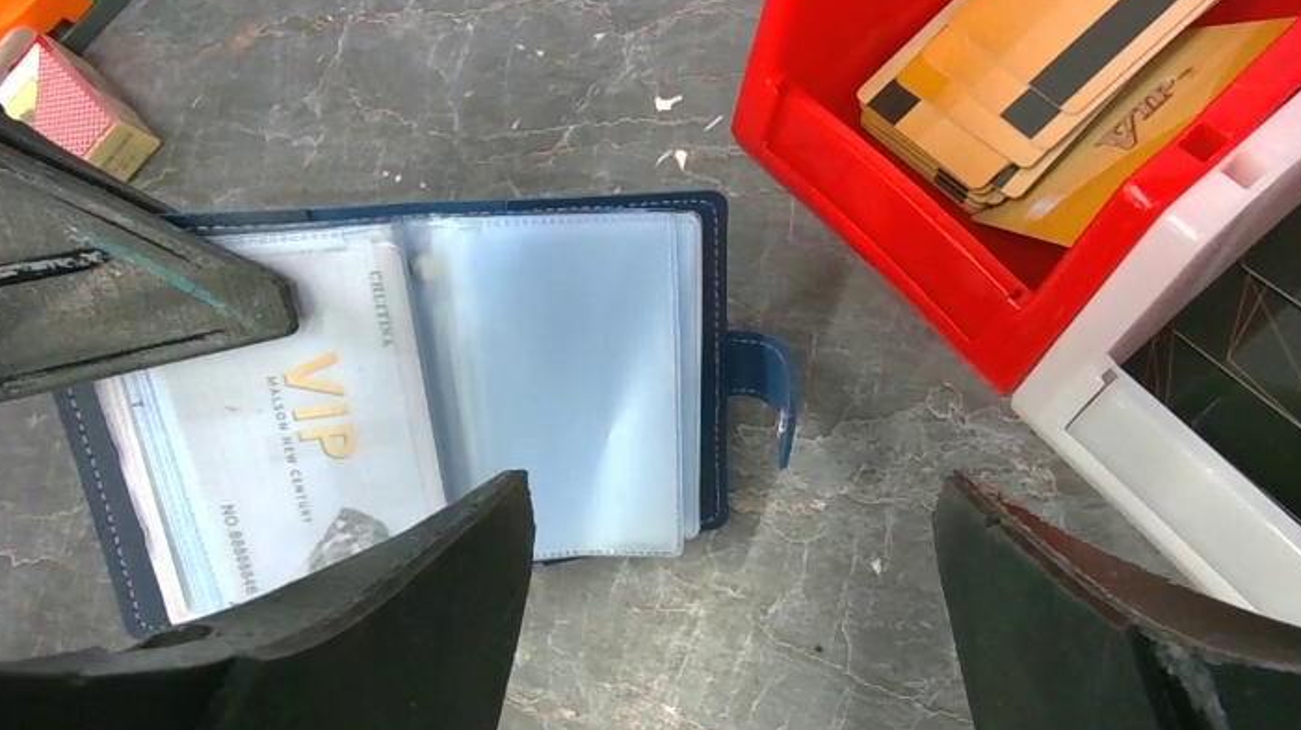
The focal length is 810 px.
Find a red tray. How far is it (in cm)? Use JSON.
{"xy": [993, 283], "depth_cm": 20.3}
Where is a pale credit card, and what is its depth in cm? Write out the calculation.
Location: (272, 431)
Edge pixels: (121, 454), (419, 363)
Span in pixels = √((419 - 121)² + (454 - 363)²) = 312 px
Real span ≈ 6.9 cm
Depth = focal length · real span / span in pixels = 810 · 6.9 / 312 = 17.9 cm
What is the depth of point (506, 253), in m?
0.194
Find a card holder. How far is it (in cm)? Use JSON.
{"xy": [486, 281], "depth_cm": 19.4}
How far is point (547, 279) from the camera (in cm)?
19.8
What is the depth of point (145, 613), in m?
0.195
